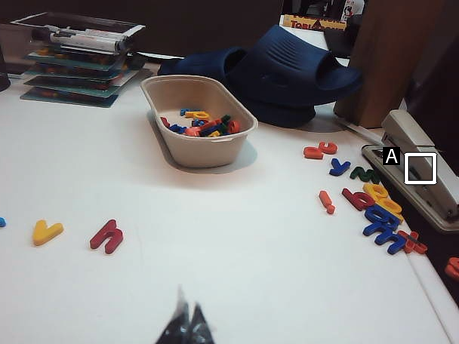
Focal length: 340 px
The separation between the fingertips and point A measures 350 millimeters.
